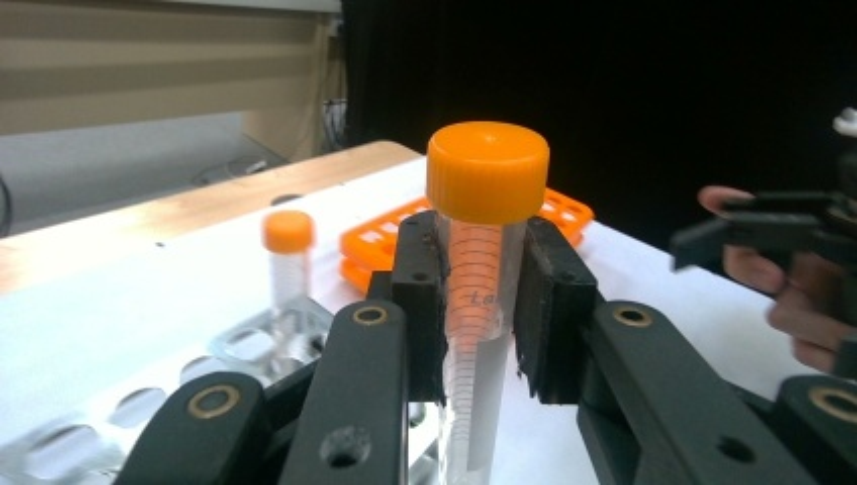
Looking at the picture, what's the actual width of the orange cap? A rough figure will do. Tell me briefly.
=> Side to side, the width of the orange cap is about 2 centimetres.
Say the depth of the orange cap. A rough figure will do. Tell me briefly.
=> Along the camera's viewing axis, the orange cap is 8 centimetres out.
